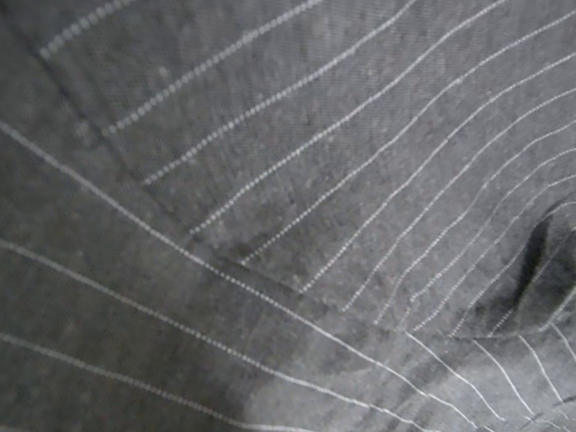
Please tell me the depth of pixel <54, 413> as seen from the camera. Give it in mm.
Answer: 65
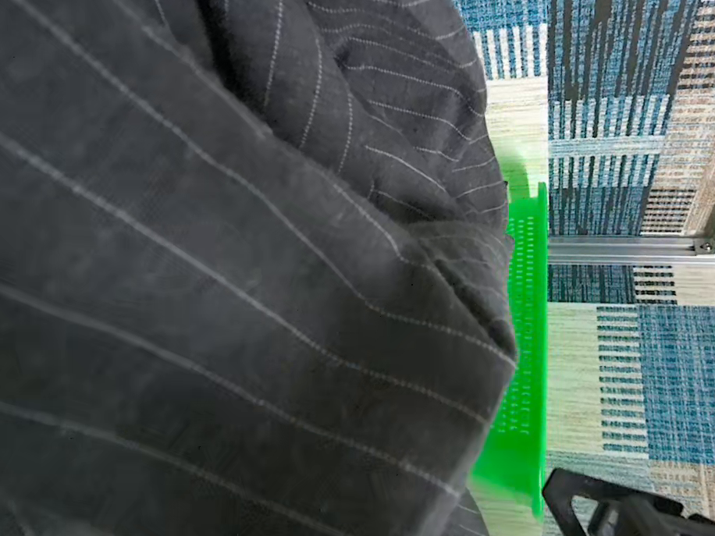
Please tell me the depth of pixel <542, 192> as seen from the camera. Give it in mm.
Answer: 627
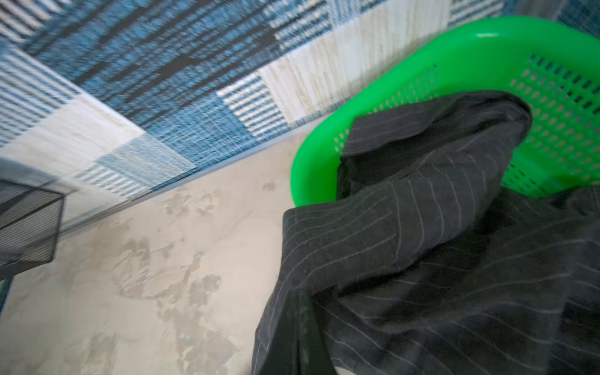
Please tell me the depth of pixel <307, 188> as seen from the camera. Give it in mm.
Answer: 216
